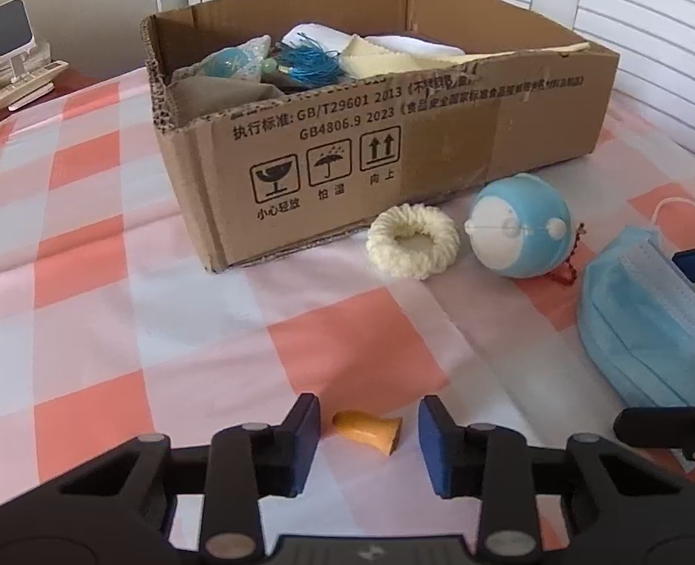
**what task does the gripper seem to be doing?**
picking up a small orange earplug-like item

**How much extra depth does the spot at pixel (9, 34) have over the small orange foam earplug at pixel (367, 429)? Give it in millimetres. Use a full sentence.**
With the small orange foam earplug at pixel (367, 429) set to zero depth, the spot at pixel (9, 34) sits at 312 millimeters.

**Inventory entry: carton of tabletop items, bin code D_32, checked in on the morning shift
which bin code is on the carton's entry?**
The bin code is D_32.

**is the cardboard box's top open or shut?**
open at the top

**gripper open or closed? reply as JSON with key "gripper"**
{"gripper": "open"}

